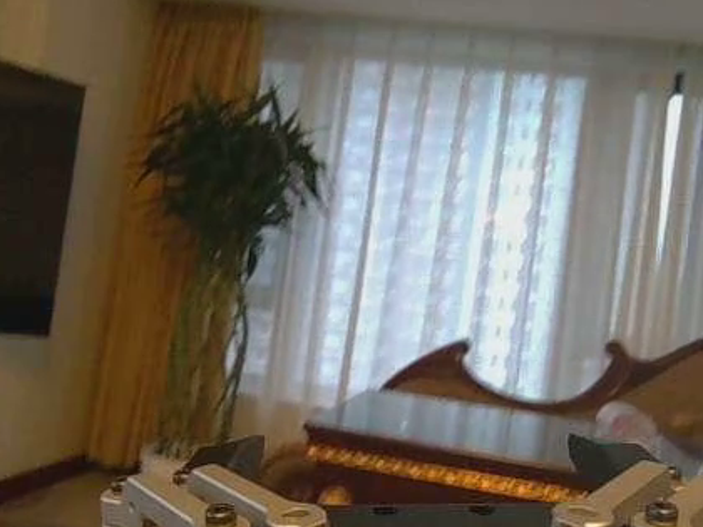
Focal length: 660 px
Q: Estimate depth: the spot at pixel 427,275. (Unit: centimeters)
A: Approx. 299.4 cm
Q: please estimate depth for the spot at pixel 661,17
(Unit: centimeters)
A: Approx. 245.6 cm
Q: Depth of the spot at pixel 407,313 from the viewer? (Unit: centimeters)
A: Approx. 299.7 cm
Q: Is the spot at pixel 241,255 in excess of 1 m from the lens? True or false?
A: True
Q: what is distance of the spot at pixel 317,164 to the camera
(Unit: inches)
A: Approx. 102.0 in
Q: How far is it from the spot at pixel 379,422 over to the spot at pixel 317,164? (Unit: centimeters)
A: Approx. 179.4 cm
